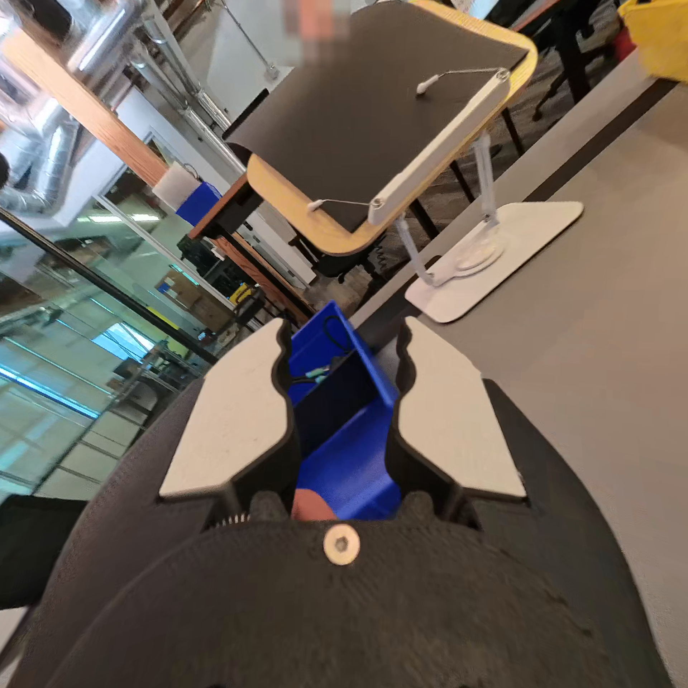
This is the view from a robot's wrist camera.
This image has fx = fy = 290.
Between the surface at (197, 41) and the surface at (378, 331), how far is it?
4.78 meters
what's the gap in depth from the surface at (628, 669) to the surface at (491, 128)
3.19 meters
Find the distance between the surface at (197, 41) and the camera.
3.32 meters
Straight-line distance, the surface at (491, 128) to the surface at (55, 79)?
3.83 meters
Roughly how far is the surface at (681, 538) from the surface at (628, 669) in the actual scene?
0.19 meters
